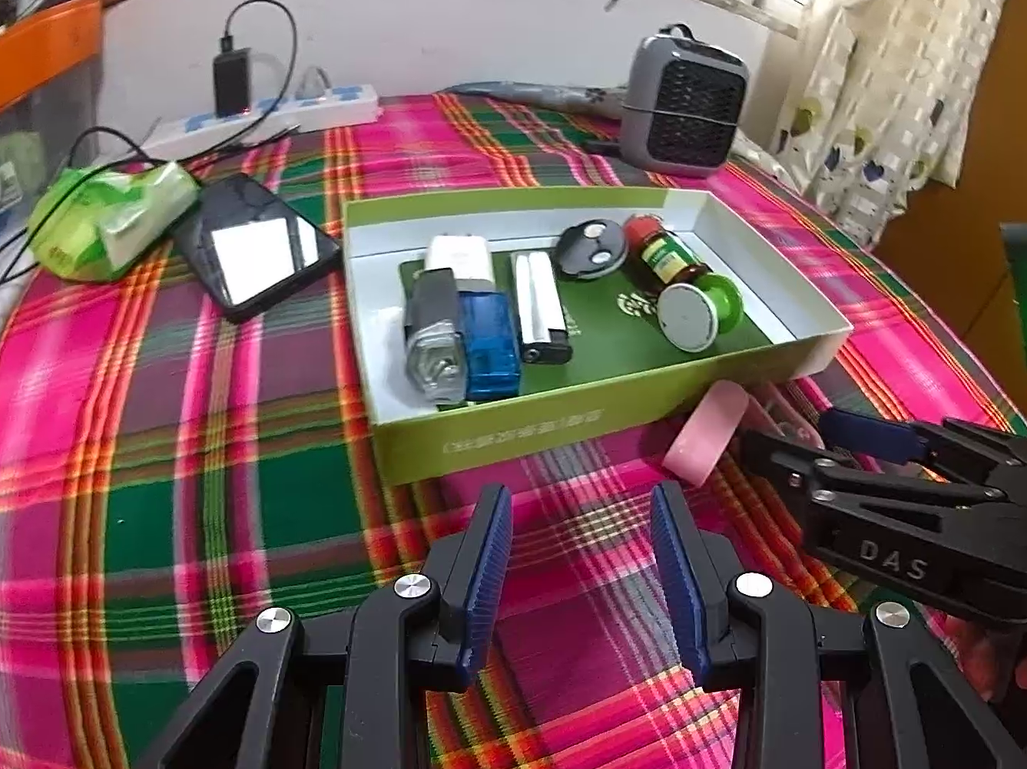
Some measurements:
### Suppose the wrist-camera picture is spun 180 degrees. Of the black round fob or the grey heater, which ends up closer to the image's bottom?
the grey heater

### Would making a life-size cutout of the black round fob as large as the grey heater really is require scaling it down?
no

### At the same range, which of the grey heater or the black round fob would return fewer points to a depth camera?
the black round fob

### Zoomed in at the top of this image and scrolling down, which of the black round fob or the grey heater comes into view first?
the grey heater

